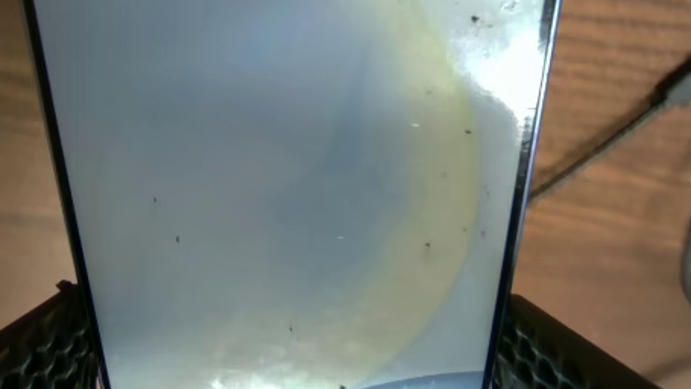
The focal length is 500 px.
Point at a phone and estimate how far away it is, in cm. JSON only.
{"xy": [292, 15], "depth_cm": 7.5}
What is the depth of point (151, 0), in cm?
7.3
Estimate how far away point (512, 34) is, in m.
0.078
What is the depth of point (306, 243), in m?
0.087
